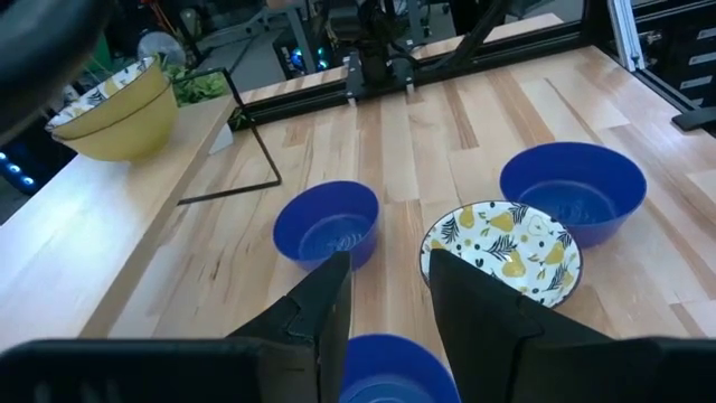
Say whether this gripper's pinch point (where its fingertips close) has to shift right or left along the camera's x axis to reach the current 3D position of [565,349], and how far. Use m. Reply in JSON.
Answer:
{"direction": "right", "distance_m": 0.017}

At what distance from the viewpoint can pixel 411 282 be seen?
0.363 m

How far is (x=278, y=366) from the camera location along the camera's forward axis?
0.133 feet

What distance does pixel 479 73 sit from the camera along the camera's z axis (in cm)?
64.6

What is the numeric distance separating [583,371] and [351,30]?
0.612 metres

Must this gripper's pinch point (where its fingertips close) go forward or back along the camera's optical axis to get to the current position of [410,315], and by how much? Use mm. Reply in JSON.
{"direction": "forward", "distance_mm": 228}

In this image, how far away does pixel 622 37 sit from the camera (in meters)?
0.536

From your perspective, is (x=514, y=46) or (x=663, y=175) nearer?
(x=663, y=175)

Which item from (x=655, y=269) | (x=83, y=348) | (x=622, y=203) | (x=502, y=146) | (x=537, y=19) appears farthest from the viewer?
(x=537, y=19)

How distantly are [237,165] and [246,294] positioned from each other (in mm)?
294

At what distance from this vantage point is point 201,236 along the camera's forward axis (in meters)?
0.508

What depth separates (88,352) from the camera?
35mm

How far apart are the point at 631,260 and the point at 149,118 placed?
466 millimetres

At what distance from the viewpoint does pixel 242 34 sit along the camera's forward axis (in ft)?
13.483

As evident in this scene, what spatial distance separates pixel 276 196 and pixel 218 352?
51.0cm

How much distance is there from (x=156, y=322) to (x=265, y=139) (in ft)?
1.226

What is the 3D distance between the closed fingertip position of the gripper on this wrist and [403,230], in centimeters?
31.2

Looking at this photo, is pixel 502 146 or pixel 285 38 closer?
pixel 502 146

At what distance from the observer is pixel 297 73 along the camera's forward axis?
2645mm

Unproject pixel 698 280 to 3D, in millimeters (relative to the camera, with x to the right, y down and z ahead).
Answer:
(274, 61, 291)

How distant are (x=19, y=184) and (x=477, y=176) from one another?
3581mm

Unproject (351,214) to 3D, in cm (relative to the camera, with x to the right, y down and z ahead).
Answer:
(-1.1, 1.1, 44.8)

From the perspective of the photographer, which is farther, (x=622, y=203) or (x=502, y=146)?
(x=502, y=146)

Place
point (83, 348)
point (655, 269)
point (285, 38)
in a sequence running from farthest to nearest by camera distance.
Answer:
point (285, 38) → point (655, 269) → point (83, 348)

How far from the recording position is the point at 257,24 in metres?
4.115

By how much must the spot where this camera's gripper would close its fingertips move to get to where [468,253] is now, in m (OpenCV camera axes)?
(0.093, 0.027, 0.236)

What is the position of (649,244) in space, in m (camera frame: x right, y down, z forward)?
(0.262, 0.036, 0.324)
